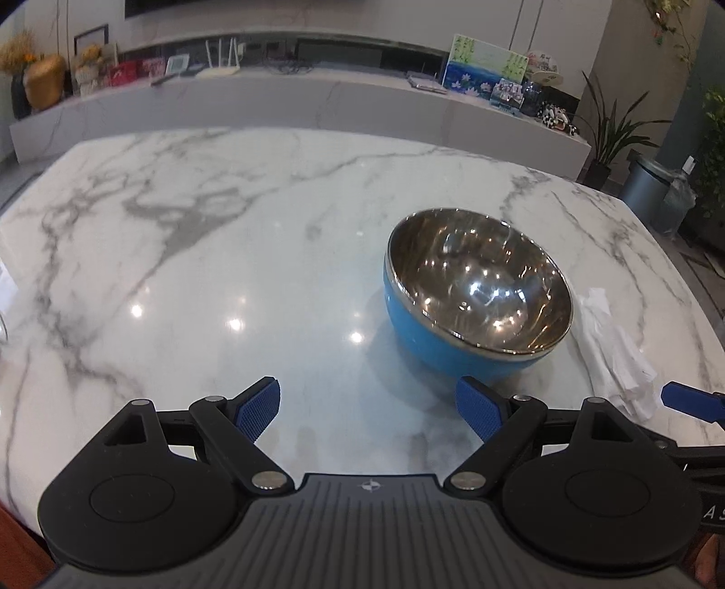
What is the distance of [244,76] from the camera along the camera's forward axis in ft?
3.62

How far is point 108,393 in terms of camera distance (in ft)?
0.57

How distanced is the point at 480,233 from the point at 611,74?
1.95m

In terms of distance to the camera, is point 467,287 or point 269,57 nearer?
point 467,287

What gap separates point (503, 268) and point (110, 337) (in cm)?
30.4

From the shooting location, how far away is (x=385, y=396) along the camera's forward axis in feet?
0.70

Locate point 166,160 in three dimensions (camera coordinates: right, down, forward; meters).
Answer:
(-0.281, -0.197, 0.380)

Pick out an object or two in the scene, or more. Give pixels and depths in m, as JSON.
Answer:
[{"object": "white marble table", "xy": [204, 236], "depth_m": 0.287}, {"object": "crumpled white cloth", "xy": [611, 349], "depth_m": 0.231}, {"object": "bowl", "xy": [476, 290], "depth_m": 0.233}]

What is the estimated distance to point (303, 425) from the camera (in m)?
0.19

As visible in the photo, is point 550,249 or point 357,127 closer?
point 550,249

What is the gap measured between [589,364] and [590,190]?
0.48 metres

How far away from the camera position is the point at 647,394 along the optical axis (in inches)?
7.92

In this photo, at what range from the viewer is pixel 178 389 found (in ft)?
0.62

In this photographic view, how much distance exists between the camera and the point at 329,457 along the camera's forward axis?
0.18 m

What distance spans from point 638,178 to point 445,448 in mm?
1901

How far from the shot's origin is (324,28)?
1.15 metres

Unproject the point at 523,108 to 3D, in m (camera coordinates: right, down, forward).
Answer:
(0.734, -0.918, 1.296)

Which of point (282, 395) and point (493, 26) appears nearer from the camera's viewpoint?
point (282, 395)
